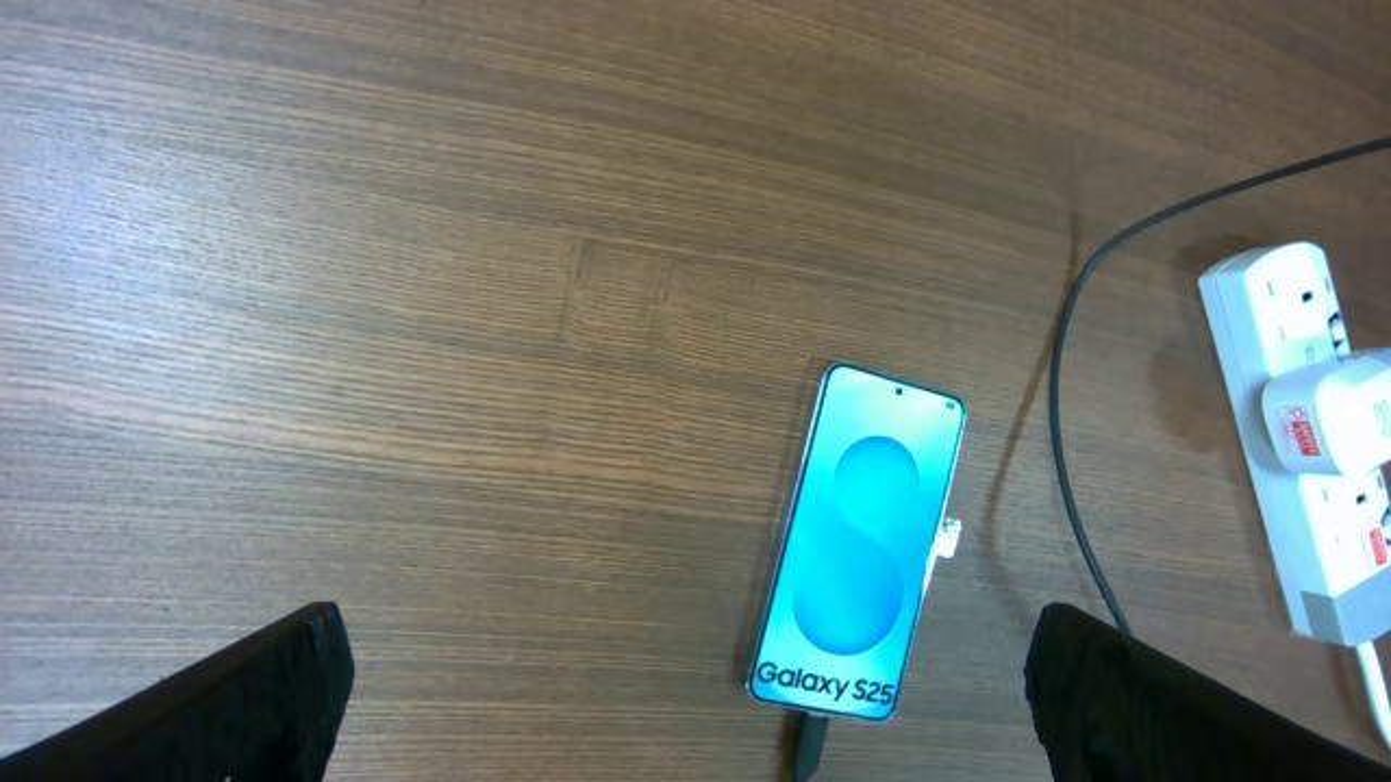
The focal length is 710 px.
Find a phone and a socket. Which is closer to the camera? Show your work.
Phone: at (866, 507), depth ≈ 30.2 cm
Socket: at (1272, 307), depth ≈ 34.0 cm
Compare the depths: 30.2 < 34.0
Closer: phone
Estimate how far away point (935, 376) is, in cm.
32.0
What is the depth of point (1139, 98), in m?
0.352
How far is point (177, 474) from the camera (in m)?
0.244
